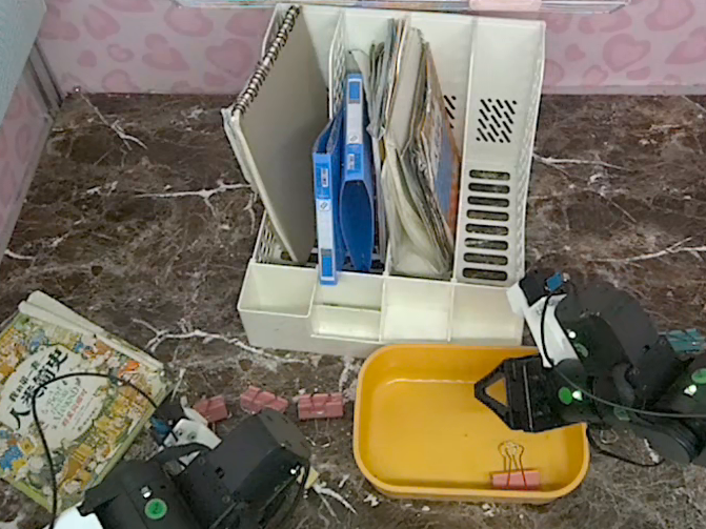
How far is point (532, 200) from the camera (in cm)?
110.3
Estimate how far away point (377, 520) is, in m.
0.834
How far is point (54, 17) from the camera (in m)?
1.158
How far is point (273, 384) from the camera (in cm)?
93.0
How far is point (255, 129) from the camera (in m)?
0.841
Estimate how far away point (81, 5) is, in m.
1.151
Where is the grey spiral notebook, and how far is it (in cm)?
(274, 115), 83.0 cm
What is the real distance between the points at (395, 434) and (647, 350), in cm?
36.1
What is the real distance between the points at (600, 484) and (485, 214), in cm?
37.7
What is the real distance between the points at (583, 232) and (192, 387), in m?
0.544
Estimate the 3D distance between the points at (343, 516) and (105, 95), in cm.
74.3
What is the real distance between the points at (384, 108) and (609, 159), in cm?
44.5
